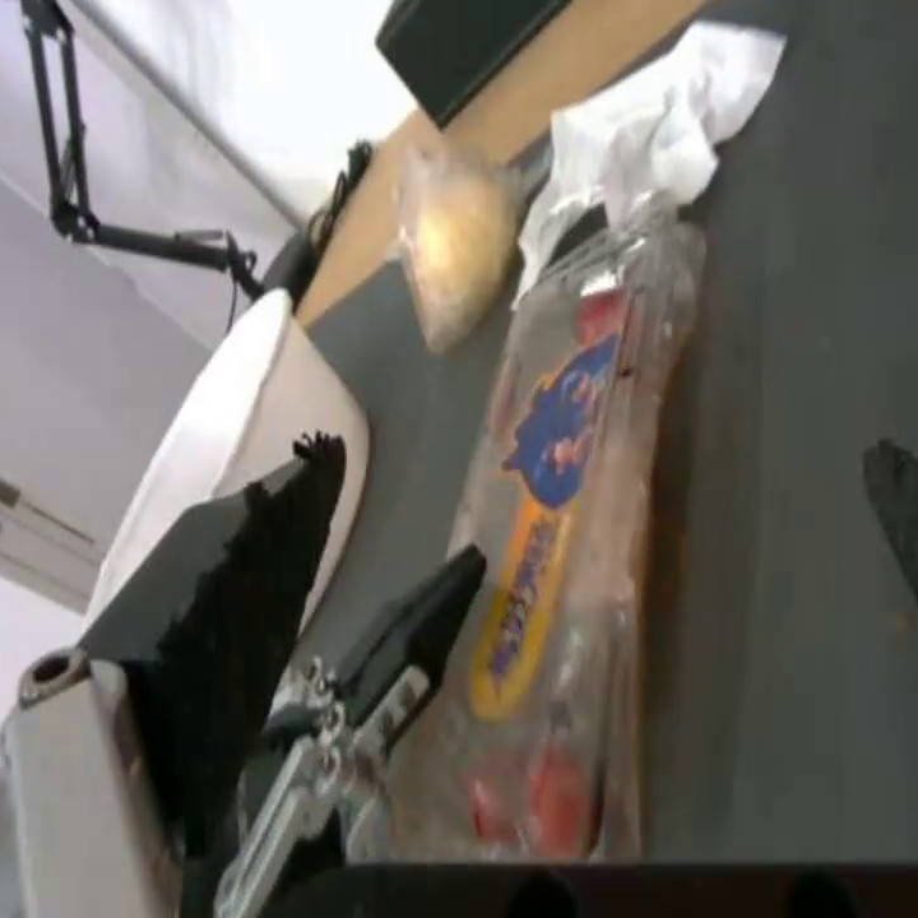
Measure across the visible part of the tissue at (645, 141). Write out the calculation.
Actual span: about 16.4 cm
Opposite edges: (526, 218), (780, 56)
Span in pixels = sqrt((780 - 526)^2 + (218 - 56)^2) = 301 px
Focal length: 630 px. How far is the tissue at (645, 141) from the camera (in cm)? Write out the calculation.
Distance from the camera = focal length * actual span / span in pixels = 630 * 16.4 / 301 = 34.3 cm
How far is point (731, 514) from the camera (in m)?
0.226
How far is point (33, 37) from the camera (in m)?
0.686
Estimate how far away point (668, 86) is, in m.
0.341
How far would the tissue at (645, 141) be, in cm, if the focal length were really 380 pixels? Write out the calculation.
Distance from the camera = focal length * actual span / span in pixels = 380 * 16.4 / 301 = 20.7 cm
